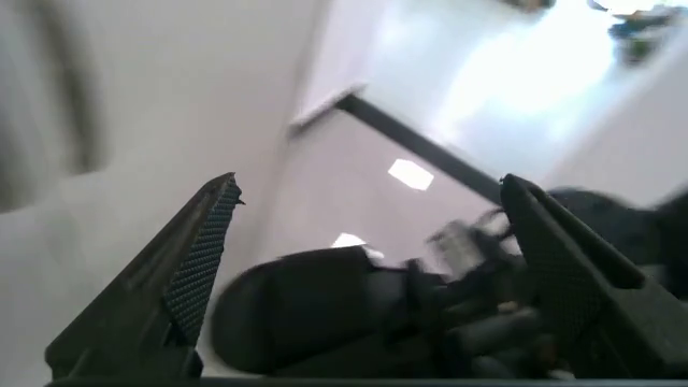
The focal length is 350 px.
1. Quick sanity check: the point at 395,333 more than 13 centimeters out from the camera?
Yes.
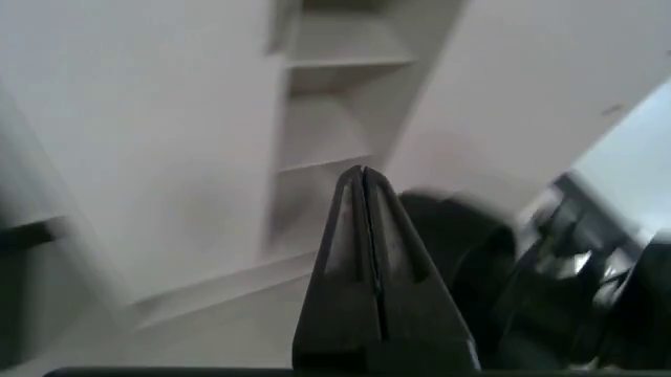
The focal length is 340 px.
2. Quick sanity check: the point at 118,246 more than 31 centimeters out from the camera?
Yes.
